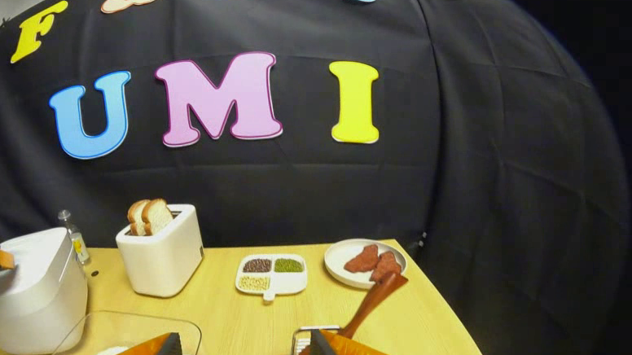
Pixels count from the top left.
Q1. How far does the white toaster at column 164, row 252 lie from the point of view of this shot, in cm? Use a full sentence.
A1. In this image, the depth of the white toaster at column 164, row 252 is roughly 42.8 centimeters.

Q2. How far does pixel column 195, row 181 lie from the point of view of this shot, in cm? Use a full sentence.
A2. In this image, the depth of pixel column 195, row 181 is roughly 72.7 centimeters.

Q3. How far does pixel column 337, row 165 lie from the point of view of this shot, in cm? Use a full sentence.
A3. In this image, the depth of pixel column 337, row 165 is roughly 84.5 centimeters.

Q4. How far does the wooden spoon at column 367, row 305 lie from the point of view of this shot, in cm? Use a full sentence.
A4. In this image, the depth of the wooden spoon at column 367, row 305 is roughly 25.3 centimeters.

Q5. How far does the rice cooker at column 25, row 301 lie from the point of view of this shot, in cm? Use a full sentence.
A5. In this image, the depth of the rice cooker at column 25, row 301 is roughly 14.6 centimeters.

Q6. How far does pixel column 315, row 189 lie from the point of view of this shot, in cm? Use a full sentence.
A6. In this image, the depth of pixel column 315, row 189 is roughly 83.7 centimeters.

